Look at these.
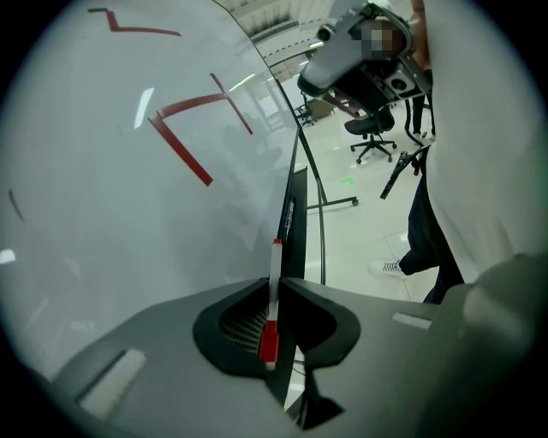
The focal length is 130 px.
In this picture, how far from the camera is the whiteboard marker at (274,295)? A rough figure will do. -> 10 centimetres
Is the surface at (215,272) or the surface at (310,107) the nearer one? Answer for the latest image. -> the surface at (215,272)
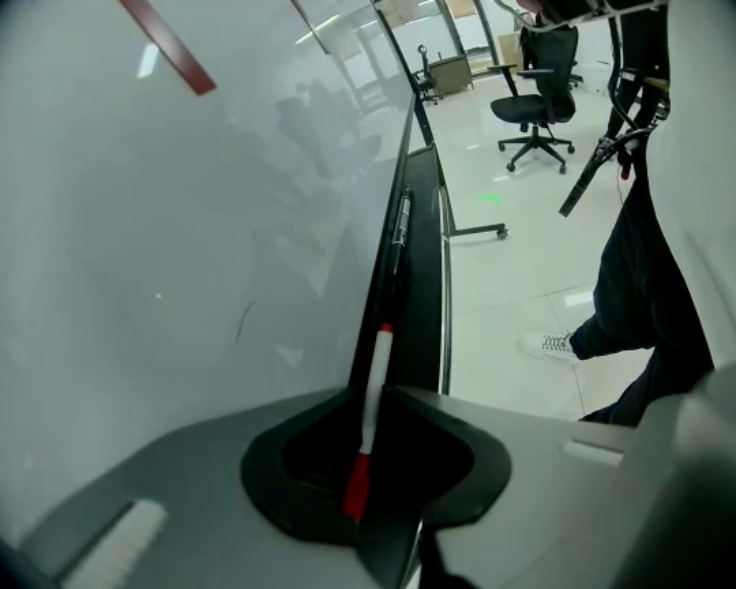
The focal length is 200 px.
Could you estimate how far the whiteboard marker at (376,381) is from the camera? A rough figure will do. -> 11 centimetres
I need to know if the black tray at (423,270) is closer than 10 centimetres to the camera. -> no
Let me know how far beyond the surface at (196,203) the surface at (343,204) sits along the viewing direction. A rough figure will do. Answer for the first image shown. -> 109 centimetres
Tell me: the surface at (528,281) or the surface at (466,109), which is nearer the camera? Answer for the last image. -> the surface at (528,281)
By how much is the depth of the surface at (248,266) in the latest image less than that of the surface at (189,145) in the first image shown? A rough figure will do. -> 3 centimetres
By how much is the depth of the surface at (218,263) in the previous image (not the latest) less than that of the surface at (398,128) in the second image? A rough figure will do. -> 16 centimetres
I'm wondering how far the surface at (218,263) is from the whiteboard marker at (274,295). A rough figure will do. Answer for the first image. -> 6 centimetres
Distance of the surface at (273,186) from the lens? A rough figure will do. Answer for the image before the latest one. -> 24 centimetres
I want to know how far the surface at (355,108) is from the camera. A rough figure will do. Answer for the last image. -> 14 centimetres
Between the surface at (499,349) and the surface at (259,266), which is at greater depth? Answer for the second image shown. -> the surface at (499,349)
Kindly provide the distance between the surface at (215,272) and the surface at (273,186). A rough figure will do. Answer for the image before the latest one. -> 18 centimetres
